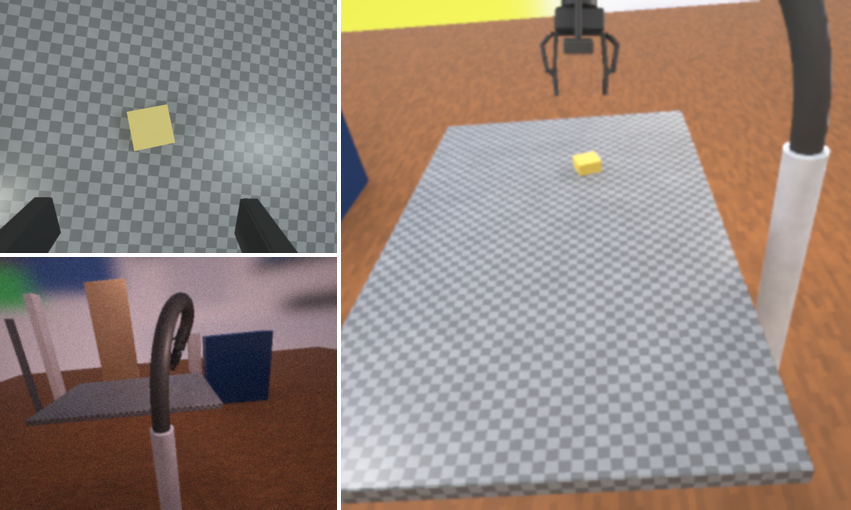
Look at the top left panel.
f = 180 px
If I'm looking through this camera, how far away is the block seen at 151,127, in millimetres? 209 millimetres
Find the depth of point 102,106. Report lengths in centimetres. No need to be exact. 23 centimetres
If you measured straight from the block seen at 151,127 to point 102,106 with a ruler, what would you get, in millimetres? 72 millimetres
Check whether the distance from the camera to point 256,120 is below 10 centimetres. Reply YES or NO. NO
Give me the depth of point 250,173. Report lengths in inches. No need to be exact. 10 inches
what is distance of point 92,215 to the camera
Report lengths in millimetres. 219 millimetres
